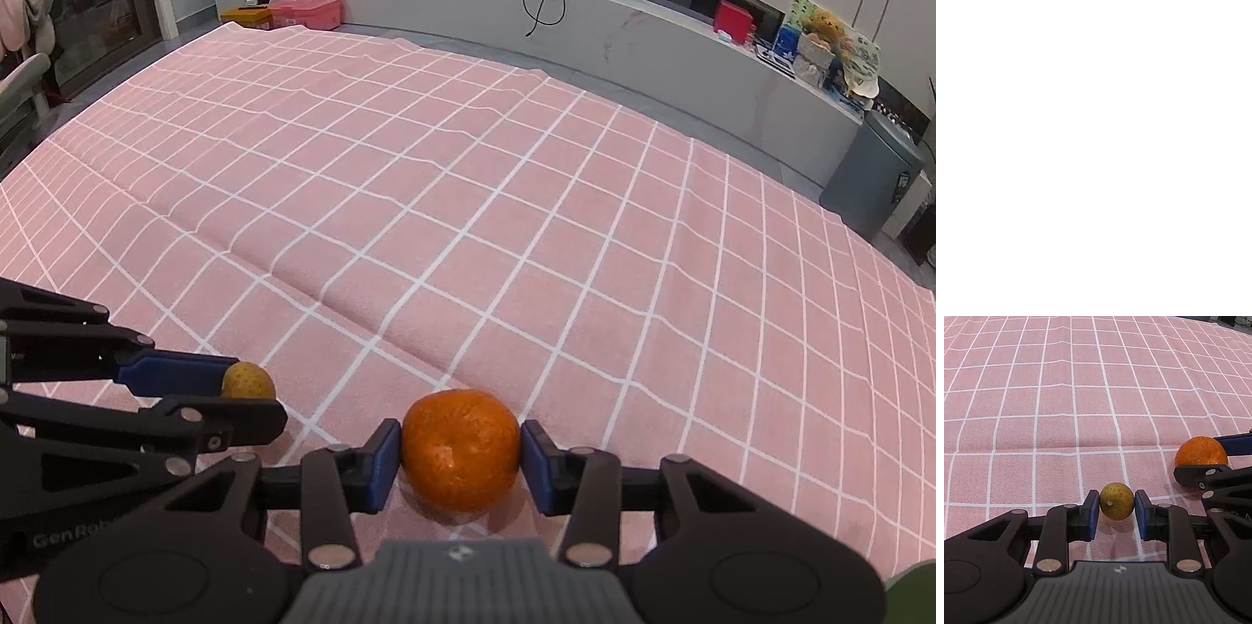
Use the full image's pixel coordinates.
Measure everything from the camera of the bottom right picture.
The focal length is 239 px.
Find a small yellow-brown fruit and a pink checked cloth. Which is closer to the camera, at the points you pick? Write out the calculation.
Small yellow-brown fruit: pixel (1117, 505), depth ≈ 15.4 cm
Pink checked cloth: pixel (1055, 405), depth ≈ 23.7 cm
Compare the depths: 15.4 < 23.7
Closer to the camera: small yellow-brown fruit
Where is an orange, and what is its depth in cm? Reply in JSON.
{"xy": [1200, 450], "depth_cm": 18.8}
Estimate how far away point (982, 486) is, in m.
0.170
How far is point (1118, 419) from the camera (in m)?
0.241
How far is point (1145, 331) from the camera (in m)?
0.380
